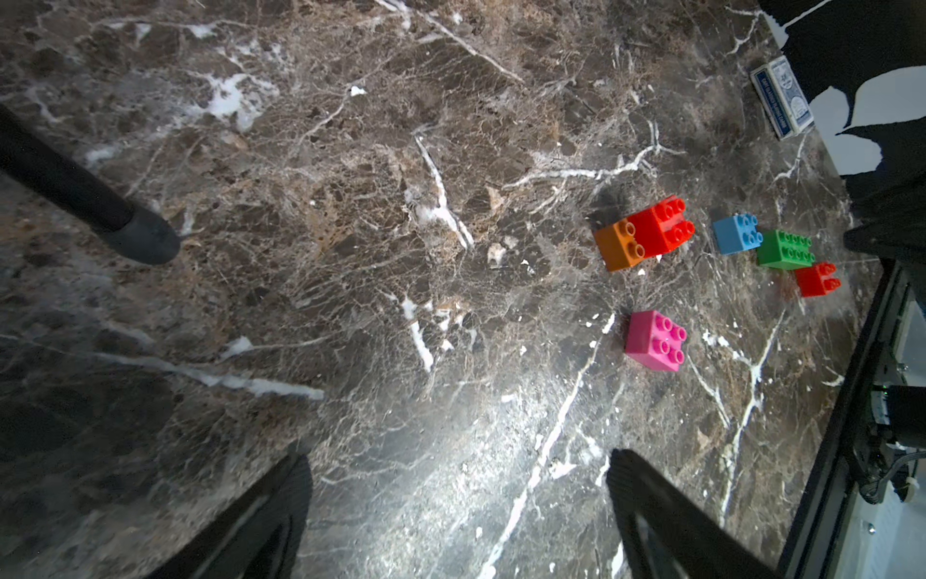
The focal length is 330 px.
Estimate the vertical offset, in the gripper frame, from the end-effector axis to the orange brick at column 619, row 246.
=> Up 0.3 cm
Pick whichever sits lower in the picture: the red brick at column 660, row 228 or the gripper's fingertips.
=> The gripper's fingertips
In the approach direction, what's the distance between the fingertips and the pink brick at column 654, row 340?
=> 12.4 cm
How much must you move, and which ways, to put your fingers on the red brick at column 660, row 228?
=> Right 14.1 cm / up 1.7 cm / forward 15.2 cm
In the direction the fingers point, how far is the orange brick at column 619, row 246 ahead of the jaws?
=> 15.7 cm
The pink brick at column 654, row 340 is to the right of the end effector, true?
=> Yes
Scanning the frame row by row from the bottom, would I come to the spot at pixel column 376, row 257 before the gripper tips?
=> No
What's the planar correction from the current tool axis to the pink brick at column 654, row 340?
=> Right 14.1 cm / down 5.1 cm
